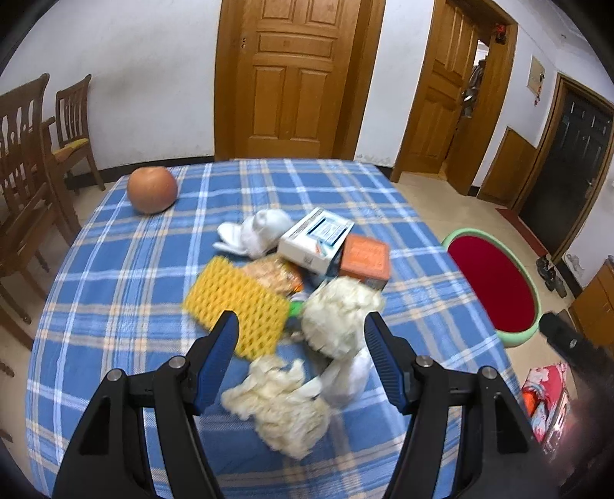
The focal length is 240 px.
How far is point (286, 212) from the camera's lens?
0.313m

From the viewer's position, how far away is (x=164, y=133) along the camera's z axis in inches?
48.34

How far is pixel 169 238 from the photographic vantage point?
0.836 feet

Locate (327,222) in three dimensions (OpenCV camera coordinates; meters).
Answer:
(0.024, -0.034, 0.249)

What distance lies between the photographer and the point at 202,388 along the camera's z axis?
0.213 feet

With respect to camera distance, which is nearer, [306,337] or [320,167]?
[306,337]

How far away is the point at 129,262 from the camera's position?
22.0 centimetres

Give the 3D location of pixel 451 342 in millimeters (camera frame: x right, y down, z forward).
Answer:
(152, 91, 197)

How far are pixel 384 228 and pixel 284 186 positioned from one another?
0.167 metres

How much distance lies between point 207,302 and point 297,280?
0.283 ft

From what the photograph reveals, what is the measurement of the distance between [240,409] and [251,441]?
0.043 m

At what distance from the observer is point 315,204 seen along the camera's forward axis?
0.337 metres

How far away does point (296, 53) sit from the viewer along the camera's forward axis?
117.4 centimetres

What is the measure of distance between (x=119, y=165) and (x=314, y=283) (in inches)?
73.86

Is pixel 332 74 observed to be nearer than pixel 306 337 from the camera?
No

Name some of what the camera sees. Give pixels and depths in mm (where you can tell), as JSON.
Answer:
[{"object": "bin", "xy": [495, 292], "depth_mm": 397}, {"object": "orange box", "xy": [365, 259], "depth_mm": 205}, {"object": "yellow foam net", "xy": [238, 307]}, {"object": "pale wad", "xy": [342, 311], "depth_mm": 138}, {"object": "white carton", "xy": [317, 238], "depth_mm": 218}, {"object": "orange fruit", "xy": [152, 190], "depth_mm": 255}]

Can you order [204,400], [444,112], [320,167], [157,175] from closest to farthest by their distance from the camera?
[204,400] < [157,175] < [320,167] < [444,112]

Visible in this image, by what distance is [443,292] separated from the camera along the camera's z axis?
0.804 feet
